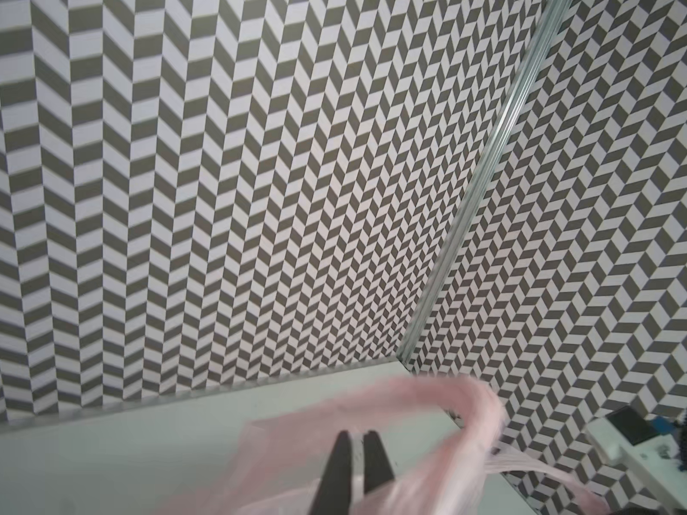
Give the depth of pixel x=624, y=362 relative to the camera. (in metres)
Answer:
0.471 m
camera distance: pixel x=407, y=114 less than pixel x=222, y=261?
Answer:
No
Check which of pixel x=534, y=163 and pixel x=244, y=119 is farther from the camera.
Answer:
Pixel x=534, y=163
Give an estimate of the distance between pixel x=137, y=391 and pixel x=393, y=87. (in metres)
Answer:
0.630 m
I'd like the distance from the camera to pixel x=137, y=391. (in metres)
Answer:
0.457 m
